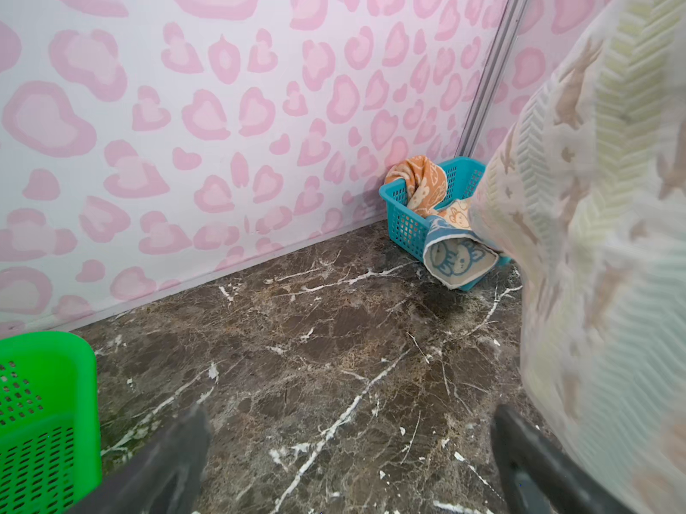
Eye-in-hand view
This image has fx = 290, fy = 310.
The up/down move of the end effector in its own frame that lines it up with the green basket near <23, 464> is 8.5 inches down.
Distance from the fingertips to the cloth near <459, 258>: 15.5 inches.
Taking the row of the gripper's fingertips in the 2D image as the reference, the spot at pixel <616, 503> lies below it.
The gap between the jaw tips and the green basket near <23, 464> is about 15.8 inches.
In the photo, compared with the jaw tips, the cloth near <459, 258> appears higher.
